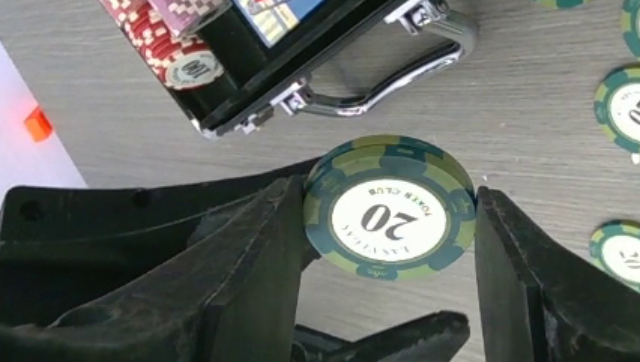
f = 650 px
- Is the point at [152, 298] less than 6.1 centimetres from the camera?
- nope
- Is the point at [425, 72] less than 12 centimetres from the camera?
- nope
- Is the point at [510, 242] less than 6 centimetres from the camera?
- nope
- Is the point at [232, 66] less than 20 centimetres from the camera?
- nope
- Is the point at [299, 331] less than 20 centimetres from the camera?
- nope
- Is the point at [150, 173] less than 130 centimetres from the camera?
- yep
